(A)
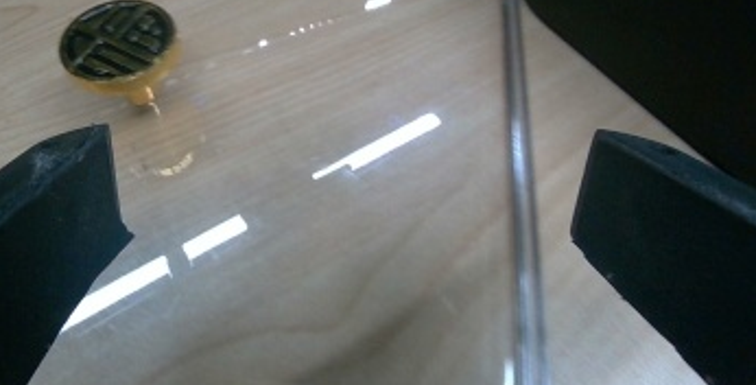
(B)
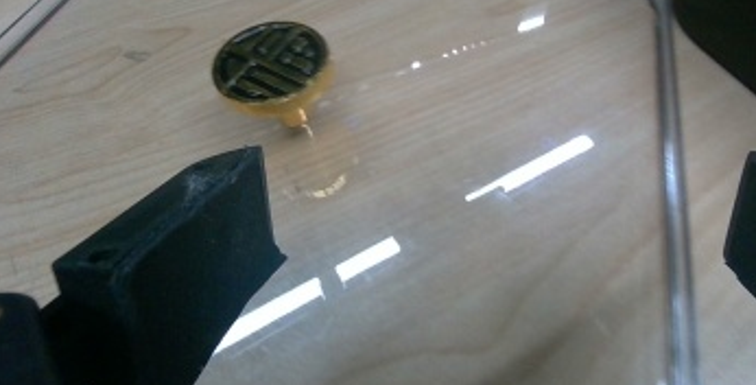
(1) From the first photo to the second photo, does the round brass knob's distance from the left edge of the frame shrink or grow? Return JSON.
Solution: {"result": "grow"}
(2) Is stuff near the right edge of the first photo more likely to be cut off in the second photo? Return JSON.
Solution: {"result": "yes"}
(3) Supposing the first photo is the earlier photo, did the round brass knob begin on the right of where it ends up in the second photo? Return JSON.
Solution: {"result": "no"}
